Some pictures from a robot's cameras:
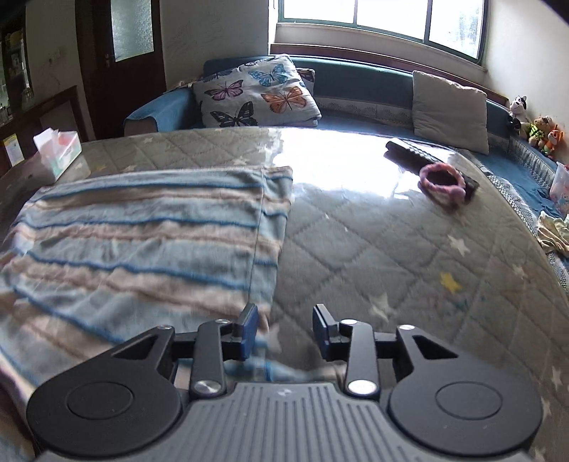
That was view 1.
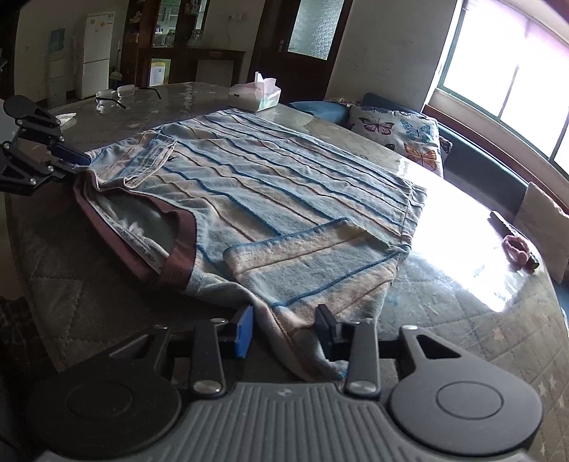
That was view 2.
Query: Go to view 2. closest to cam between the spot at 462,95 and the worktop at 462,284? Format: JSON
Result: {"result": "worktop at 462,284"}
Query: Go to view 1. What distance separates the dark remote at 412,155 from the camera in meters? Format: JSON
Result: {"result_m": 0.359}
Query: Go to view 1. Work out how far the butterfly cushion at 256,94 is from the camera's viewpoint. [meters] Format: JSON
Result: {"result_m": 1.227}
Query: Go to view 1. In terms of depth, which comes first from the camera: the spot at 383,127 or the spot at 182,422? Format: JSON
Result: {"result": "spot at 182,422"}
